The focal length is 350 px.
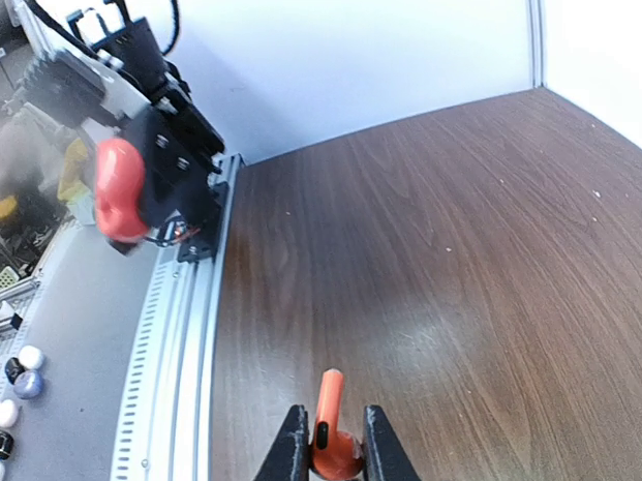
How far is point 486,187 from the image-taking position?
440 millimetres

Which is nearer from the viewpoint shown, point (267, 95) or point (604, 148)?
point (604, 148)

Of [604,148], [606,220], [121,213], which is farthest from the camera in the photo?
[604,148]

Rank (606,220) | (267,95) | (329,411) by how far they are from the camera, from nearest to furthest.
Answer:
(329,411) < (606,220) < (267,95)

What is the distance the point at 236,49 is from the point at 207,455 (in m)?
0.643

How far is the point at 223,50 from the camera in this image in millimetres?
580

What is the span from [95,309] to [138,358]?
171 mm

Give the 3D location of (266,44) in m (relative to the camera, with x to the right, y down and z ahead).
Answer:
(-0.105, -0.368, 0.587)

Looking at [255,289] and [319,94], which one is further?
[319,94]

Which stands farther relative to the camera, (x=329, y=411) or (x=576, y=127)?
(x=576, y=127)

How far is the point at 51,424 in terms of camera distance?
33.7 centimetres

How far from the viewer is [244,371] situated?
34.4 cm

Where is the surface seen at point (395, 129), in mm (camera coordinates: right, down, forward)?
(140, -208, 629)

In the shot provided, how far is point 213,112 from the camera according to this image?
655 mm

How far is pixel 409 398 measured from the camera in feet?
0.908

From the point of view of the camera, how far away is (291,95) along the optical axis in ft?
2.159

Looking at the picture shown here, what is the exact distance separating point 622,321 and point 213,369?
1.410 feet

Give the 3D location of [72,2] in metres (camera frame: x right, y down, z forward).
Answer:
(-0.489, -0.460, 0.454)

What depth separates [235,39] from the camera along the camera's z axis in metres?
0.572

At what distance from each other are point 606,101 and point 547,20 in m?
0.234

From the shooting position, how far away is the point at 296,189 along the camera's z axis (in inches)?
22.32

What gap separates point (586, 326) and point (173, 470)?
423 millimetres

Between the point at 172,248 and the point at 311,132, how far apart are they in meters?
0.372
